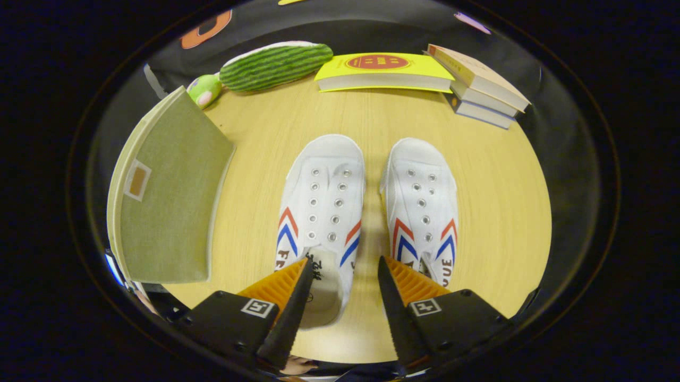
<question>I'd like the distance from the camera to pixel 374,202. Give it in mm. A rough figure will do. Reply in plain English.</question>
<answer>As far as I can tell, pixel 374,202 is 204 mm from the camera.</answer>
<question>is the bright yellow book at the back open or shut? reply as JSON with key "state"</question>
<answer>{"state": "shut"}</answer>
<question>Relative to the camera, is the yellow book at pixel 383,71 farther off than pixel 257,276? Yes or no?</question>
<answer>yes</answer>
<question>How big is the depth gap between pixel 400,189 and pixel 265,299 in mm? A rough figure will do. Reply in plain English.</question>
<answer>Seen from the camera, pixel 400,189 lies further off than pixel 265,299 by about 95 mm.</answer>
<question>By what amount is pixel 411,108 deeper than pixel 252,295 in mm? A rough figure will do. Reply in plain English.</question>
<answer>Compared with pixel 252,295, pixel 411,108 is farther from the lens by 203 mm.</answer>
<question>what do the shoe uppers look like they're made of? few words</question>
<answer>White canvas fabric</answer>
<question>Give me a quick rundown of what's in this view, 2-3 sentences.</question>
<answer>Fisheye view of a light wood-look tabletop with a pair of white canvas shoes with red and blue chevrons in the middle, and two gripper jaws coming in from the bottom. Behind the shoes are a green striped cucumber-like object, a small green round item, a bright yellow book and a small stack of books. A greenish box- or book-like object with a small label stands on the left.</answer>
